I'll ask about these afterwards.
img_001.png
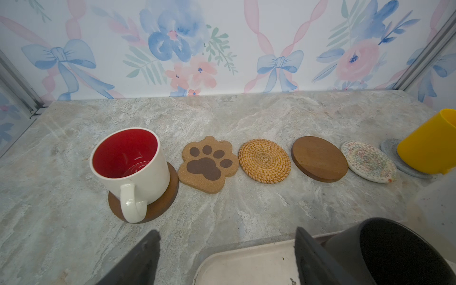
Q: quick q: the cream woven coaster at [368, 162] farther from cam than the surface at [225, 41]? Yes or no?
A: No.
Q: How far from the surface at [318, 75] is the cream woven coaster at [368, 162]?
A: 31.9 cm.
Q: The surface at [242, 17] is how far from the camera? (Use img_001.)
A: 39.3 cm.
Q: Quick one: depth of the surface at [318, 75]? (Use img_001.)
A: 53.3 cm.
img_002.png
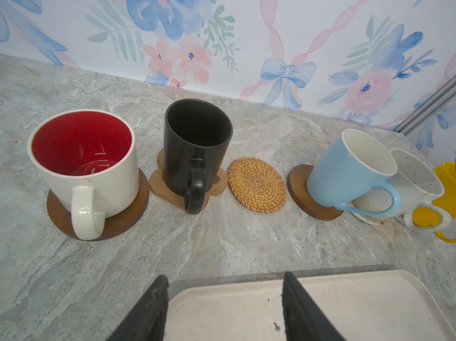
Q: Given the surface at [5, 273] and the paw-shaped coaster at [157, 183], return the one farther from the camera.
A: The paw-shaped coaster at [157, 183].
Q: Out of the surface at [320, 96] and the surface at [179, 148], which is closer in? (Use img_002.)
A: The surface at [179, 148].
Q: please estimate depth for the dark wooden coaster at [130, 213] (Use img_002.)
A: 22.9 cm.
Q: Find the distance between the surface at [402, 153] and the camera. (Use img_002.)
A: 34.3 cm.
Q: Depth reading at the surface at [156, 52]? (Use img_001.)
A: 41.1 cm.
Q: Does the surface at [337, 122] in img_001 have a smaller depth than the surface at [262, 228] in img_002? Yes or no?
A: No.
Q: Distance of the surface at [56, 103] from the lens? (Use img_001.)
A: 41.2 cm.
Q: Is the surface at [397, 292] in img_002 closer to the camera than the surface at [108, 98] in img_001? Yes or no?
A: Yes.
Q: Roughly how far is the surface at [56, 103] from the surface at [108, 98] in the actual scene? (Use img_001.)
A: 11.4 cm.
